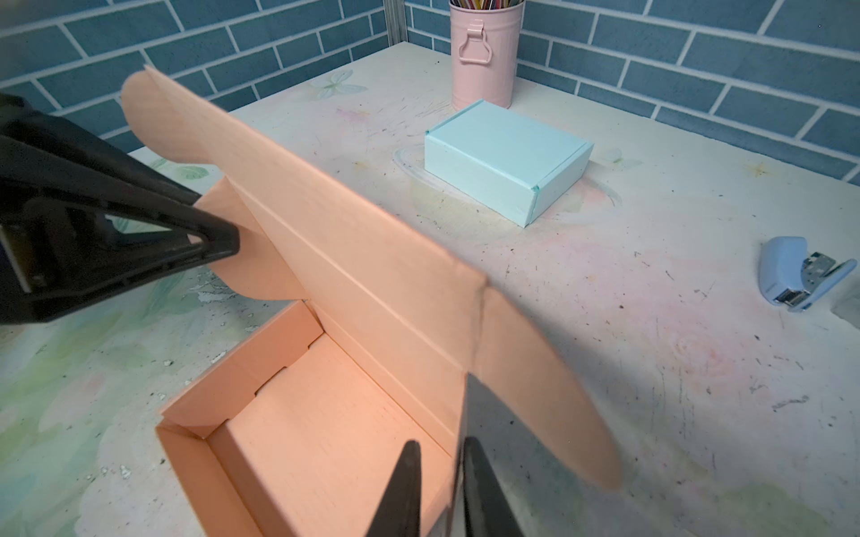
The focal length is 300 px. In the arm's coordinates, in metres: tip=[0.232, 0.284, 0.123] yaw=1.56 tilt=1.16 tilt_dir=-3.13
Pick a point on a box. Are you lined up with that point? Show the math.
Box: at (512, 161)
Going straight down, the gripper lands at: (444, 500)
Offset right in the image ≈ 0.076 m
Offset up in the image ≈ 0.261 m
Image right, in the arm's axes = (cos(yaw), sin(yaw)) = (cos(1.56), sin(1.56)) = (0.011, 1.000)
Image up, in the arm's axes = (-sin(yaw), cos(yaw)) = (-1.000, 0.011)
Move = offset right × image right + offset up × image up = 0.076 × (0.011, 1.000) + 0.261 × (-1.000, 0.011) = (-0.260, 0.079) m
New position = tip + move = (0.232, 0.284) + (-0.260, 0.079) = (-0.028, 0.363) m
Length of the move = √((-0.260)² + 0.079²) = 0.272 m
Lined up (within 0.02 m)? 0.272 ≥ 0.02, so no
